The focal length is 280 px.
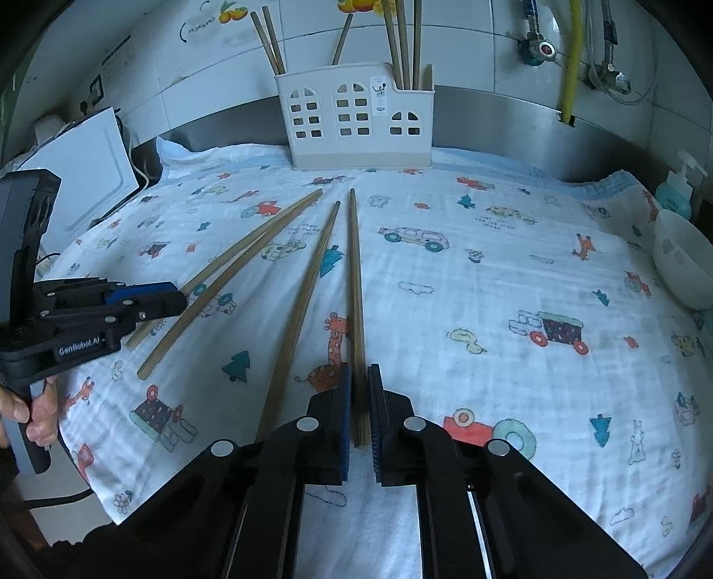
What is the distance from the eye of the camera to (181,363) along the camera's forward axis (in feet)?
0.460

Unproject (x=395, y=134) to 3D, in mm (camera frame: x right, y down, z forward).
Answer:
(48, -204, 285)

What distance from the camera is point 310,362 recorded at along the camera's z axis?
0.450ft

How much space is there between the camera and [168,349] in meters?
0.148

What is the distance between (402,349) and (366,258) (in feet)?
0.258

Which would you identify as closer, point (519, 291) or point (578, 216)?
point (519, 291)

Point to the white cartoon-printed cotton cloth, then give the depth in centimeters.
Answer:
(513,249), 18.9 centimeters

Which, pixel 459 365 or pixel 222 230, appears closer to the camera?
pixel 459 365

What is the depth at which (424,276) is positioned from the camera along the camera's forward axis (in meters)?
0.175

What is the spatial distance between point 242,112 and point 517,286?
50.5cm

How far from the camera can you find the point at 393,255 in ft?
0.628

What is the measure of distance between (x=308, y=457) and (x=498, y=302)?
0.141 meters

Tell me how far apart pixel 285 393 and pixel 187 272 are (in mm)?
153

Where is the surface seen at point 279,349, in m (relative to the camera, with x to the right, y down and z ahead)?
(-0.041, 0.025, 0.144)

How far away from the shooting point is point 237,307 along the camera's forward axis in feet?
0.552

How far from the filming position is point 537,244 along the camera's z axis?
192mm

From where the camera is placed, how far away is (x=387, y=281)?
17.4 centimetres

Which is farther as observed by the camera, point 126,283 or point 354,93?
point 354,93
